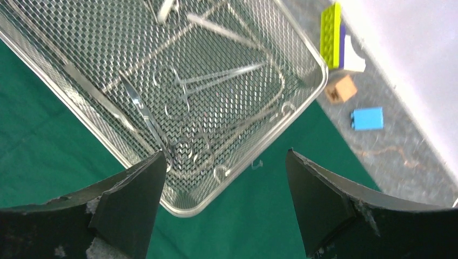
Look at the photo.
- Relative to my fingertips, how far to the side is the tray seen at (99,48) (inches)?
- The left/right displacement of the tray seen at (99,48) relative to the tool tip is 6.0 in to the left.
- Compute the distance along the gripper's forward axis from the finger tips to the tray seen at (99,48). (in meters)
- The approach-axis offset between the TCP and the tray seen at (99,48) is 0.172 m.
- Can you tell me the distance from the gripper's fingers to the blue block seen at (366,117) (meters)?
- Measured at the fingertips, my distance to the blue block seen at (366,117) is 0.313 m.
